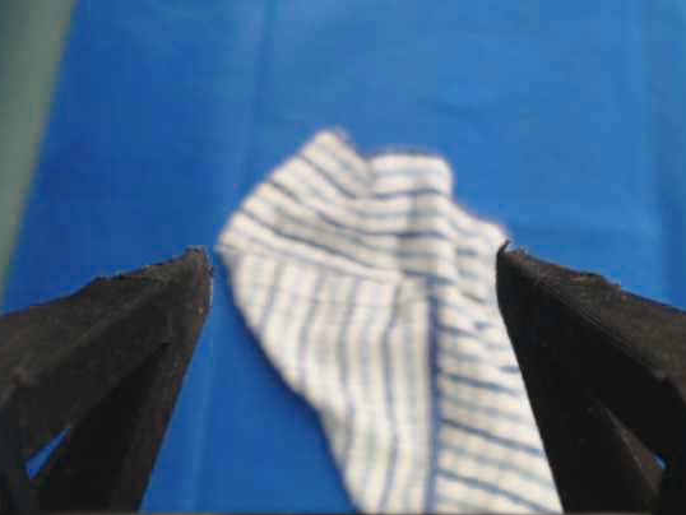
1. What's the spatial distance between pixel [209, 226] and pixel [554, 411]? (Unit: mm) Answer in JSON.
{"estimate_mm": 436}
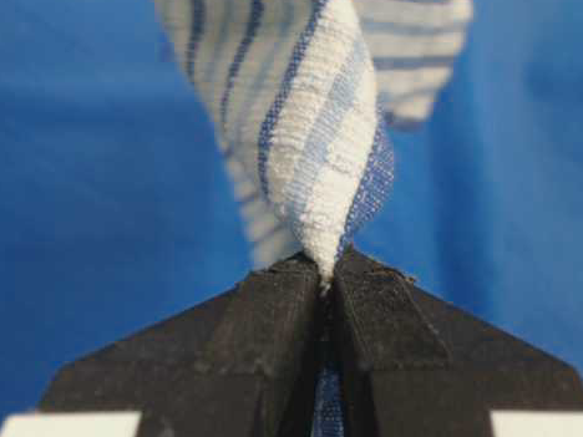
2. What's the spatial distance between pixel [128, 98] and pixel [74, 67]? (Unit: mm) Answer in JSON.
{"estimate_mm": 34}
